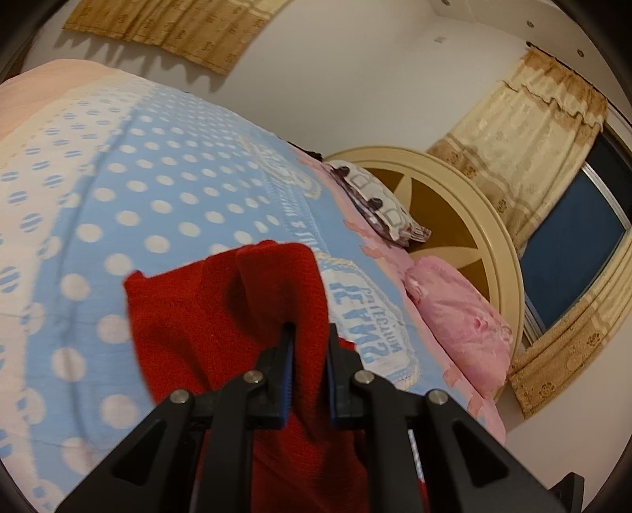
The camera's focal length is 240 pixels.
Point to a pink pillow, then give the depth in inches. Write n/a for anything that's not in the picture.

x=462, y=315, 24.1 inches

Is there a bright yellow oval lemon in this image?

Nope.

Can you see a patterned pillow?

Yep.

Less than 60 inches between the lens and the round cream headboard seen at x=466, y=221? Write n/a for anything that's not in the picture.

Yep.

